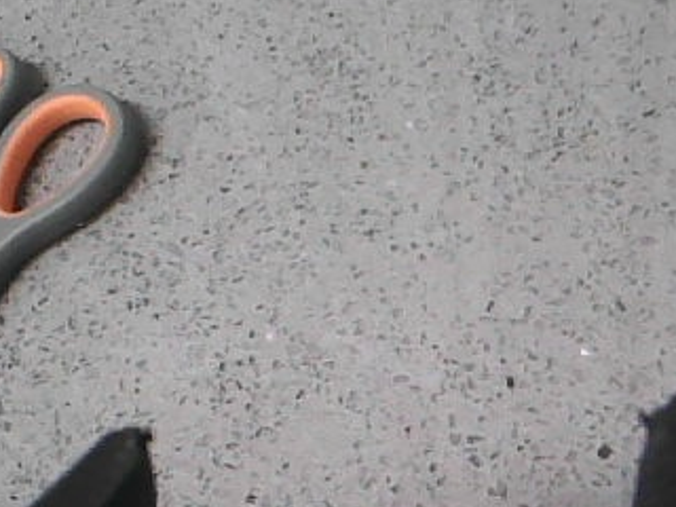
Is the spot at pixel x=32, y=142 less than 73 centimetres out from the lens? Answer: yes
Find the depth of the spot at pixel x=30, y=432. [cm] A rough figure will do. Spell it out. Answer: twenty-seven centimetres
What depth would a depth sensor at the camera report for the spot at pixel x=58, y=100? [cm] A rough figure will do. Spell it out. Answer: thirty-one centimetres
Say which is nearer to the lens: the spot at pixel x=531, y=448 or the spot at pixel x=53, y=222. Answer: the spot at pixel x=531, y=448
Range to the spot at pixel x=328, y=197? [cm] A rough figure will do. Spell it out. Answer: twenty-nine centimetres
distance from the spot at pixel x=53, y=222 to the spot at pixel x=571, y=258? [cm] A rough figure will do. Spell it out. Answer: fourteen centimetres
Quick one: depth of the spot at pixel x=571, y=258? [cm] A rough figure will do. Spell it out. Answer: twenty-six centimetres
